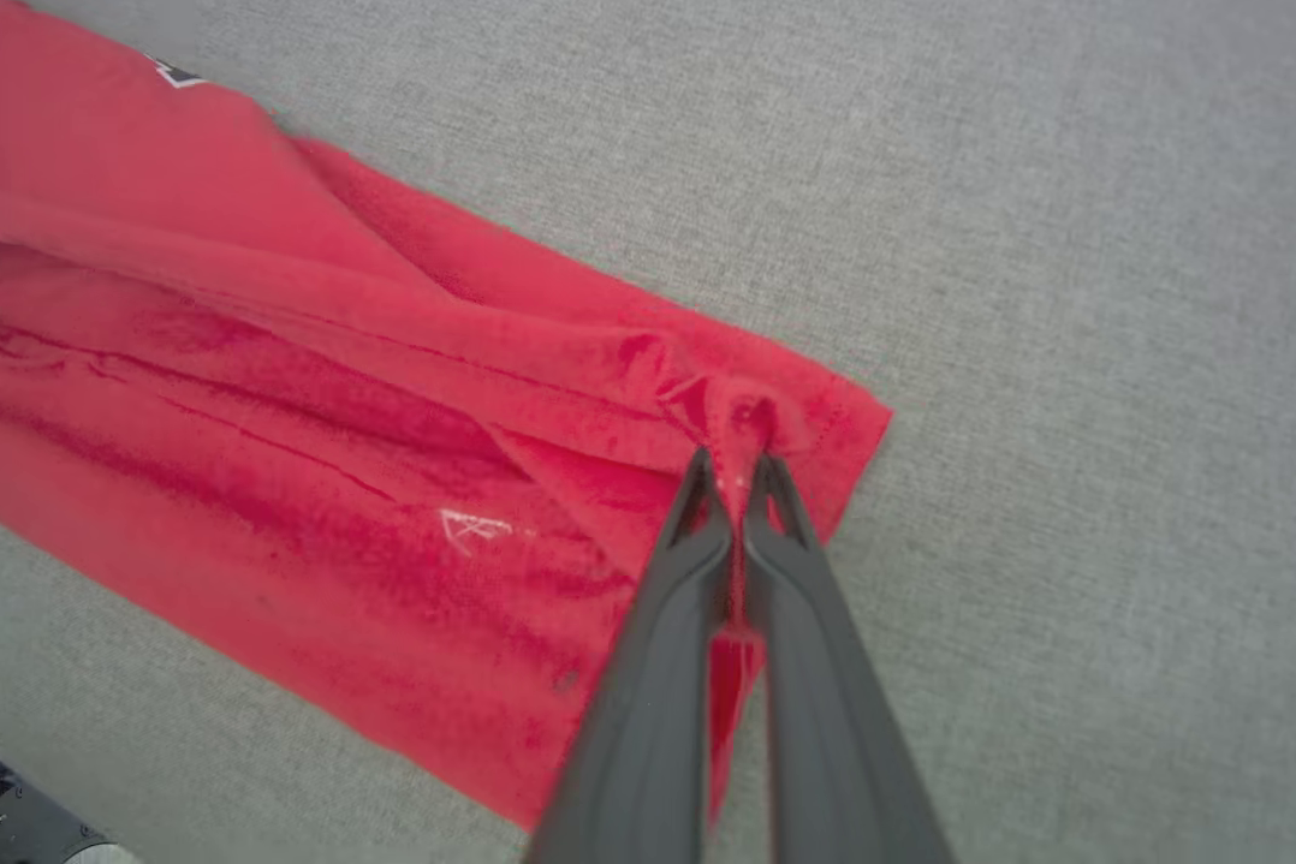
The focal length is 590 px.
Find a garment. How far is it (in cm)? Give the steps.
Location: (340, 421)
Edge pixels: (221, 650), (433, 197)
Span in pixels = sqrt((433 - 221)**2 + (650 - 197)**2) = 500 px
True span ~ 14.0 cm
Distance = focal length * true span / span in pixels = 590 * 14.0 / 500 = 16.5 cm
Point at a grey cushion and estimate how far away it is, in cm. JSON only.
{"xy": [1115, 219], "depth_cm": 17.1}
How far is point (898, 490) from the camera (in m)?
0.15
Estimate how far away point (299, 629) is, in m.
0.15
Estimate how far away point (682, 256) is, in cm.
16.9
